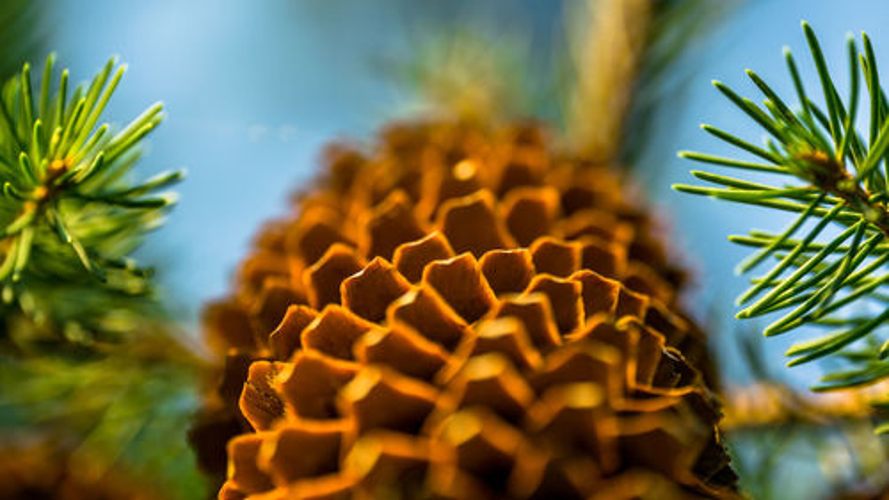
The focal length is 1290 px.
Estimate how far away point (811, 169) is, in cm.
12.6
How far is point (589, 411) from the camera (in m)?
0.117
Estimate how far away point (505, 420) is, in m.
0.120
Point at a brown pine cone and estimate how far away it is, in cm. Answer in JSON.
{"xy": [464, 337], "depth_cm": 12.8}
